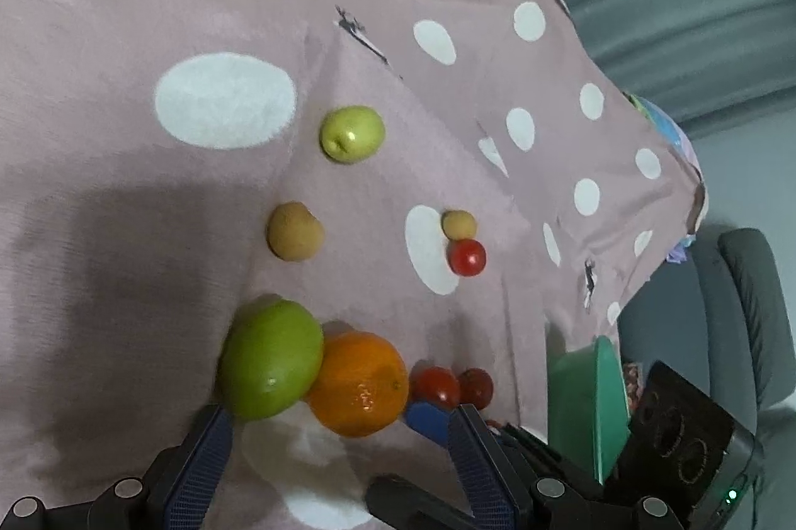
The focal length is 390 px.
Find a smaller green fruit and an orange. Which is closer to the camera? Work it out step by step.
Smaller green fruit: at (351, 133), depth ≈ 20.6 cm
Orange: at (359, 384), depth ≈ 15.3 cm
Depths: 15.3 < 20.6
Closer to the camera: orange
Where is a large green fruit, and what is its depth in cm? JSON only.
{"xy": [272, 360], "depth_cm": 13.5}
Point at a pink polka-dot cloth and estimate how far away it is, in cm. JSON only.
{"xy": [31, 162], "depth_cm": 10.3}
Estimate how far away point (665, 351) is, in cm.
69.9
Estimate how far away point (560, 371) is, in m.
0.312
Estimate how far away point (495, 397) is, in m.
0.280
